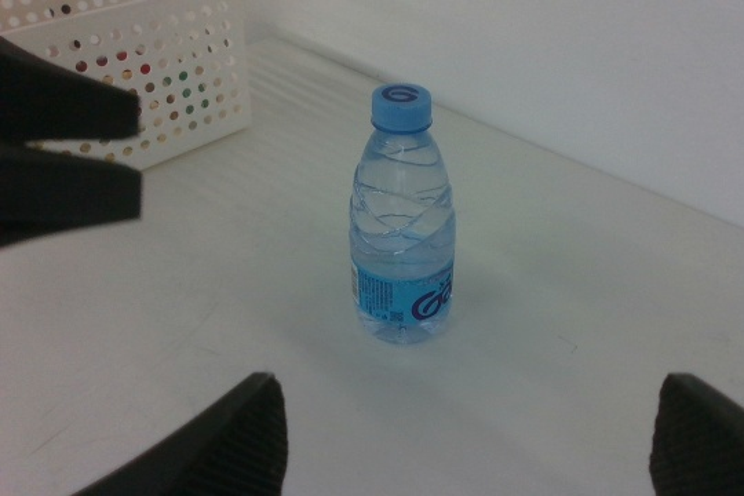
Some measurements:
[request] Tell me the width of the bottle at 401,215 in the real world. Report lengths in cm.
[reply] 6.2
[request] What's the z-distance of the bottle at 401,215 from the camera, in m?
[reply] 0.344
